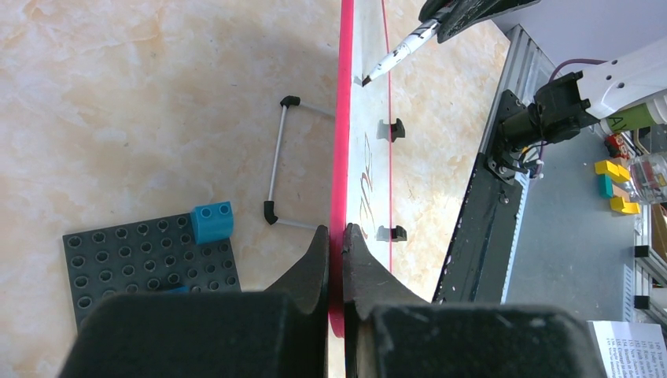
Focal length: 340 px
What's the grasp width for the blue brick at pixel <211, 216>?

0.035 metres

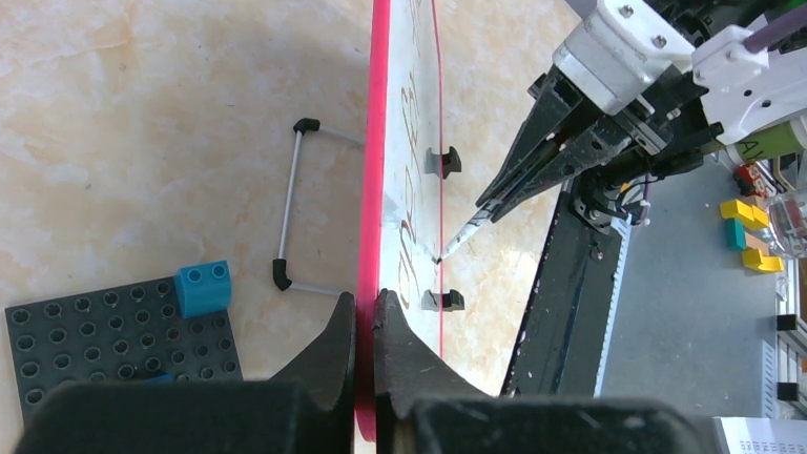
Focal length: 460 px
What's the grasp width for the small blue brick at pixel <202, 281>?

0.034 metres

